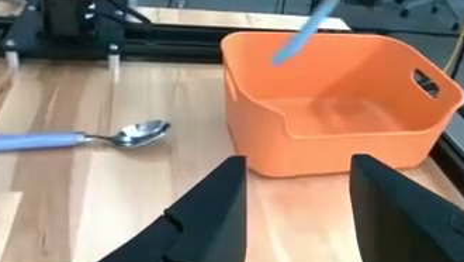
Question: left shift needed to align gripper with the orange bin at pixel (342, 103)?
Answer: no

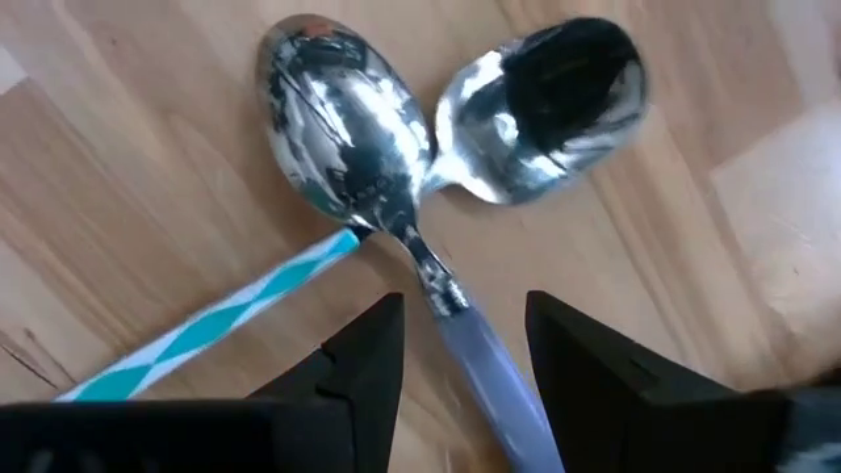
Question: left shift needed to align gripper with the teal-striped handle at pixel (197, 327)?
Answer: yes

